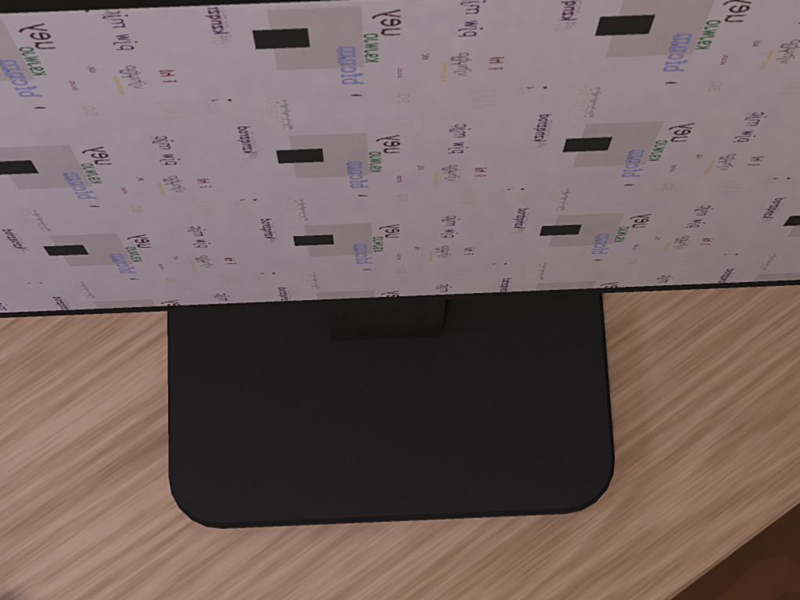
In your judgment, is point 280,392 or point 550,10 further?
point 280,392

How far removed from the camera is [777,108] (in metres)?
0.532

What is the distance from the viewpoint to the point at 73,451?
844mm

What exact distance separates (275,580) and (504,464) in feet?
0.412

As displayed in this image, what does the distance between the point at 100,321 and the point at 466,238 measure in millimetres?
275

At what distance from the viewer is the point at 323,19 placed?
17.87 inches

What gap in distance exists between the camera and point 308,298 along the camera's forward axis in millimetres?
729

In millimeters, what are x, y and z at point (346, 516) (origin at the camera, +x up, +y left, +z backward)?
(-106, 26, -825)

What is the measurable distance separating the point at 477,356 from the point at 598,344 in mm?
61

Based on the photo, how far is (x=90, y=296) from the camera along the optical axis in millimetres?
711

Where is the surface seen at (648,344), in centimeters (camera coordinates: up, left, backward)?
(-2.2, -12.6, -85.9)

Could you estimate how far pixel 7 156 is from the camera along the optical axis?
1.786 ft

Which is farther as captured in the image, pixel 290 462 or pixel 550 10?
pixel 290 462

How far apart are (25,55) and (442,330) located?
1.347ft

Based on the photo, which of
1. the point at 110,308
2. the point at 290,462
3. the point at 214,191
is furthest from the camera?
the point at 290,462

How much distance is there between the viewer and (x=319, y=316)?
2.794ft

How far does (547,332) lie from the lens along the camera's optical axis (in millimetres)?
850

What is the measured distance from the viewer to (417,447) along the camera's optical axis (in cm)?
83.4

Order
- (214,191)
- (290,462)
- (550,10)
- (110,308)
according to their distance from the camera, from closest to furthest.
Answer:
(550,10), (214,191), (110,308), (290,462)

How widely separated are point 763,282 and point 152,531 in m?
0.320

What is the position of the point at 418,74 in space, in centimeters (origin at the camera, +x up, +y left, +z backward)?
(6.6, -0.5, -49.3)

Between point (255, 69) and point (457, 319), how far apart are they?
15.02 inches
